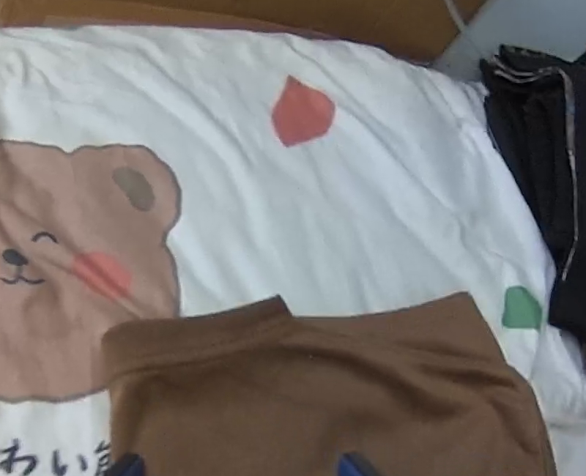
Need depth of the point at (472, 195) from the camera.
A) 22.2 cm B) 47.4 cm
B
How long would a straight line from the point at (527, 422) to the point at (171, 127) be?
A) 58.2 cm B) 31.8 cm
B
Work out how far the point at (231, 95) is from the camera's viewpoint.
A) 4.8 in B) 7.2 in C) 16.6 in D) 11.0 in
C
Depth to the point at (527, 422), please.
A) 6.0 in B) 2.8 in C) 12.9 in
C
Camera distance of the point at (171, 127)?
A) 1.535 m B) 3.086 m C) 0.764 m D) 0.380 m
D
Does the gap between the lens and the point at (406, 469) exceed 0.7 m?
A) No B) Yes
A
